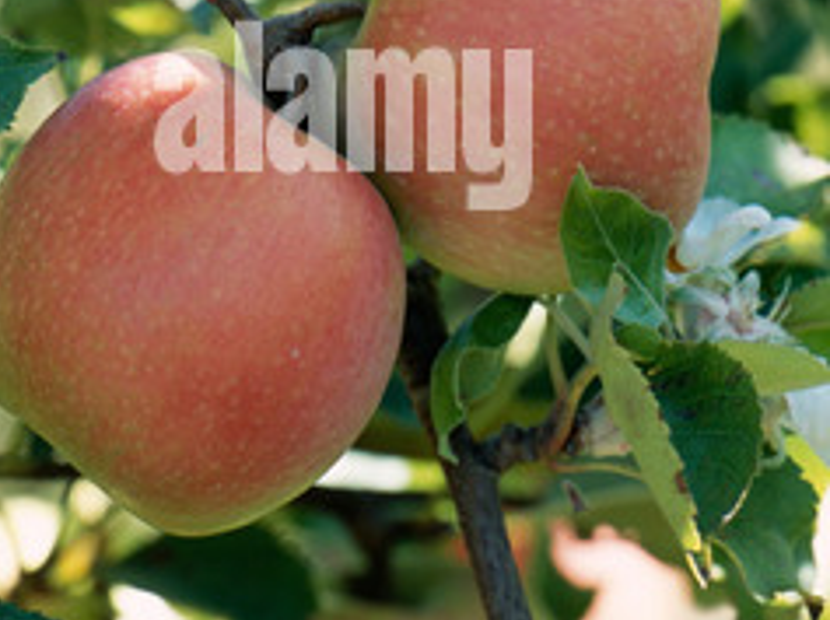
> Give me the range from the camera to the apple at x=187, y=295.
50.9 cm
